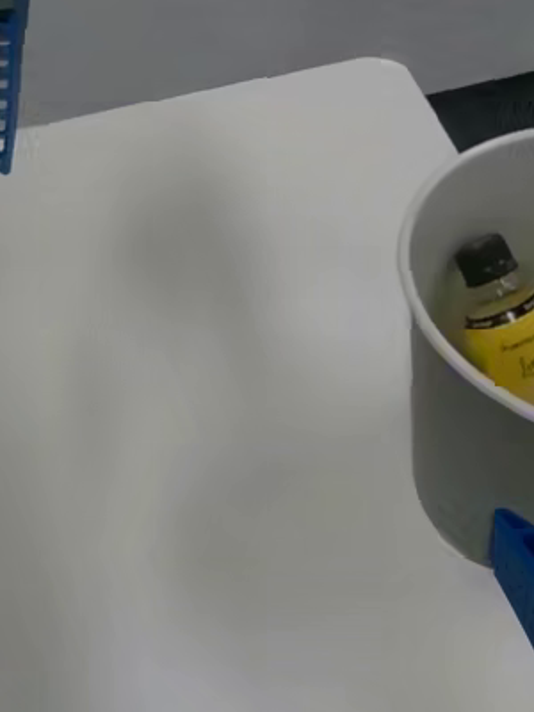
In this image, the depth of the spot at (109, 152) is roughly 0.80 m.
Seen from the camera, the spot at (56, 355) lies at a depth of 0.63 m.
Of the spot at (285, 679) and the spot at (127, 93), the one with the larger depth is the spot at (127, 93).
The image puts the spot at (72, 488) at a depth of 0.55 m.
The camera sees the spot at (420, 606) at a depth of 0.48 m.
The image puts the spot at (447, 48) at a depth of 1.89 m.
